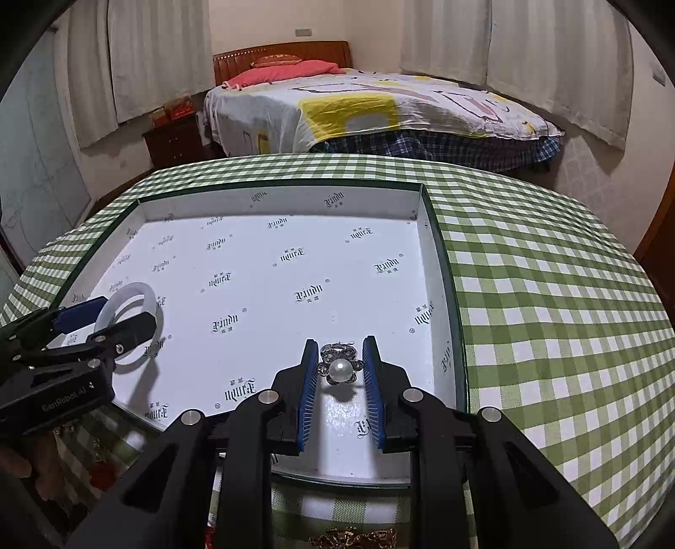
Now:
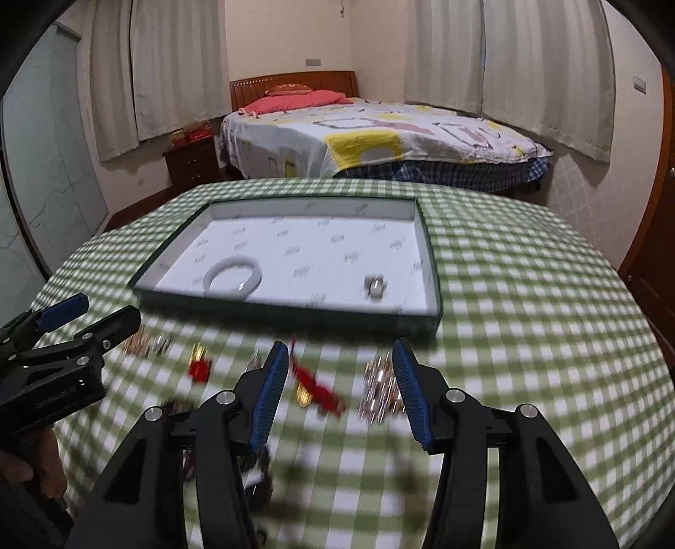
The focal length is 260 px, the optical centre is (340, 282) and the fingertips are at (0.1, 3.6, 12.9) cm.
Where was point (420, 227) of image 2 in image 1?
[428, 225]
